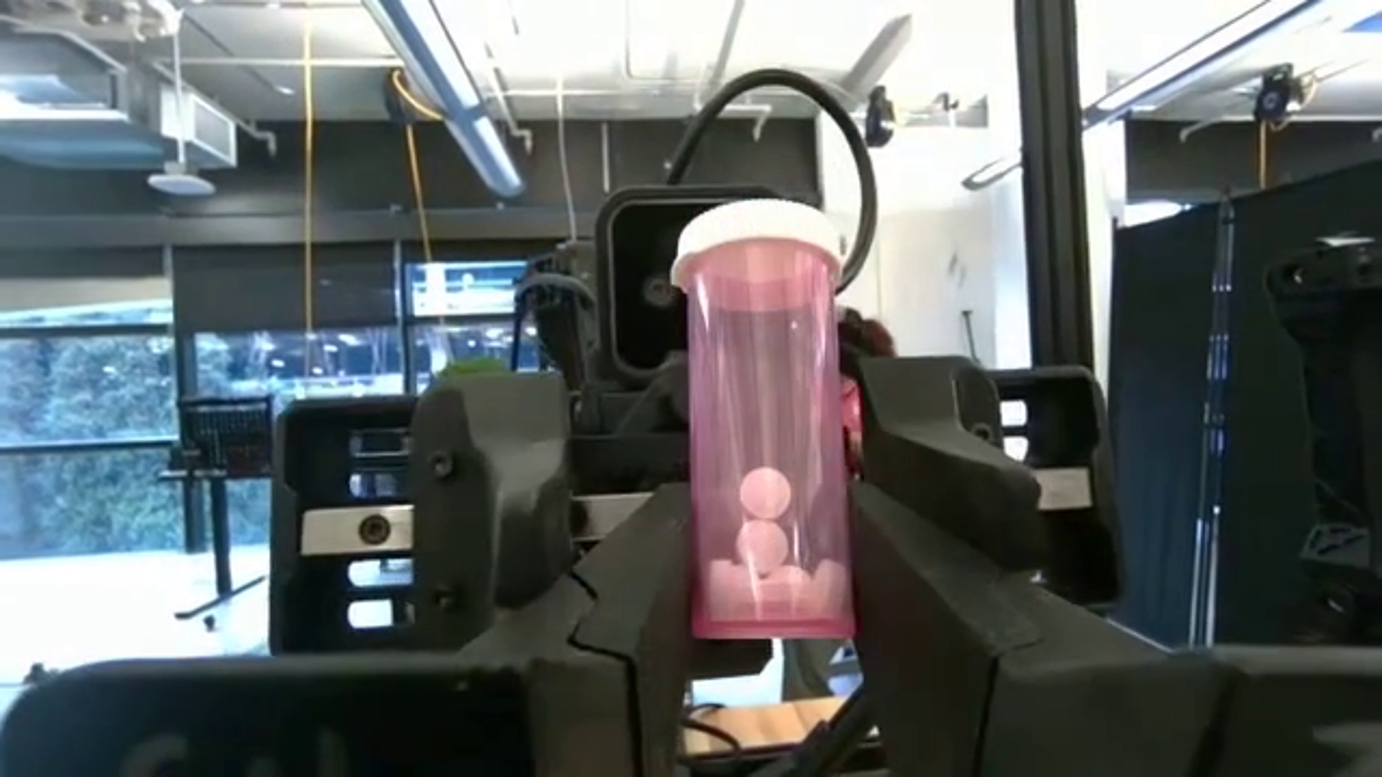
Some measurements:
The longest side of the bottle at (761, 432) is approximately 6.2 cm.
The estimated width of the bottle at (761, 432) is 2.1 cm.
